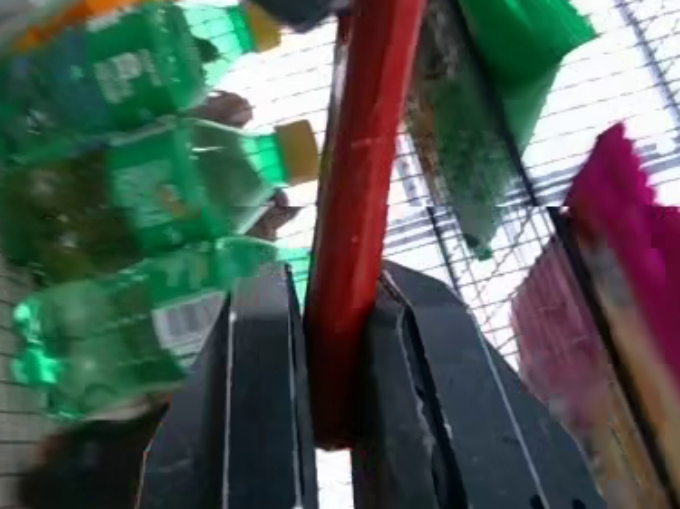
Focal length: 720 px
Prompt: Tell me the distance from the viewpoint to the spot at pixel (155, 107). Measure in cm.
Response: 34.7 centimeters

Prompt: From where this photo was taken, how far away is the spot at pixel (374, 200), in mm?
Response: 75 millimeters

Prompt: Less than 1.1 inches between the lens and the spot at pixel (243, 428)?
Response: no

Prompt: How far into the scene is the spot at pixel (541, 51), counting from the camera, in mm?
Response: 181 millimeters

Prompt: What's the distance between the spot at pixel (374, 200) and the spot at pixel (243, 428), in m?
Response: 0.026 meters

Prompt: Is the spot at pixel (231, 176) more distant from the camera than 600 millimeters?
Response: no

